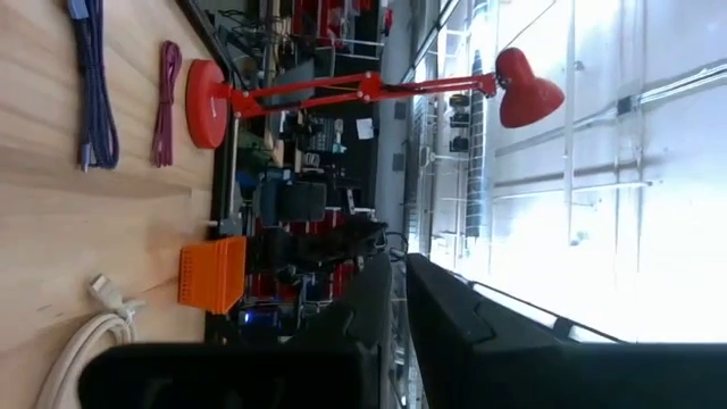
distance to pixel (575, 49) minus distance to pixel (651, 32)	0.66 m.
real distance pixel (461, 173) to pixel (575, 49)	2.01 m.
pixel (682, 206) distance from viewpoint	2.12 m.
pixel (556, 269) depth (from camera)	3.03 m.
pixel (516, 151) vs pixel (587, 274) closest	Pixel (587, 274).
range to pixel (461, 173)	4.78 m.
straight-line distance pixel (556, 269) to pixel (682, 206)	1.08 m.
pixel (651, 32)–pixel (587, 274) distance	1.70 m.
